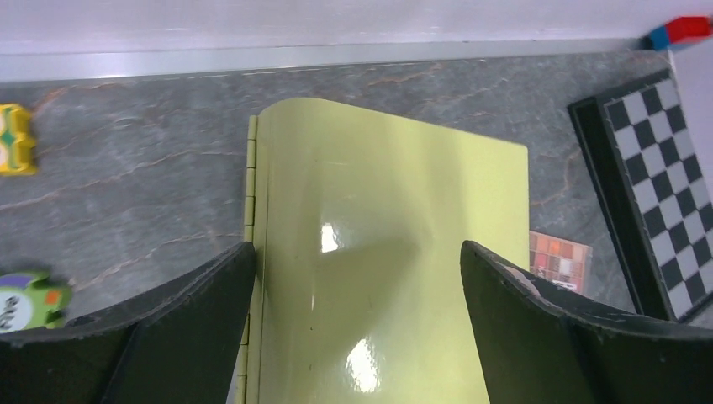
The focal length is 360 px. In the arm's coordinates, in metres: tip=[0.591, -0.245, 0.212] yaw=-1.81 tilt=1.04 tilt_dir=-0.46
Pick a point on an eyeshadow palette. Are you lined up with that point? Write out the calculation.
Eyeshadow palette: at (560, 257)
Going straight down, the gripper lands at: (357, 248)
Offset right in the picture ≈ 0.325 m
Offset up in the picture ≈ -0.013 m
Picture right, in the arm's axes = (cos(yaw), sin(yaw)) = (cos(-1.81), sin(-1.81)) = (-0.237, -0.972)
Picture up, in the arm's axes = (-sin(yaw), cos(yaw)) = (0.972, -0.237)
Move = offset right * picture right + offset up * picture up = 0.325 * (-0.237, -0.972) + (-0.013) * (0.972, -0.237) = (-0.090, -0.313) m
Target = tip + move = (0.591, -0.245) + (-0.090, -0.313) = (0.501, -0.558) m
Length of the move = sqrt((-0.090)^2 + (-0.313)^2) = 0.326 m
Lined up (within 0.02 m)? 0.326 >= 0.02, so no
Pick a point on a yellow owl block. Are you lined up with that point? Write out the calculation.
Yellow owl block: at (16, 139)
Going straight down, the gripper lands at: (357, 248)
Offset right in the picture ≈ -0.193 m
Offset up in the picture ≈ 0.078 m
Picture right, in the arm's axes = (cos(yaw), sin(yaw)) = (cos(-1.81), sin(-1.81)) = (-0.237, -0.972)
Picture up, in the arm's axes = (-sin(yaw), cos(yaw)) = (0.972, -0.237)
Move = offset right * picture right + offset up * picture up = -0.193 * (-0.237, -0.972) + 0.078 * (0.972, -0.237) = (0.122, 0.169) m
Target = tip + move = (0.591, -0.245) + (0.122, 0.169) = (0.713, -0.076) m
Length of the move = sqrt(0.122^2 + 0.169^2) = 0.208 m
Lined up (within 0.02 m)? 0.208 >= 0.02, so no
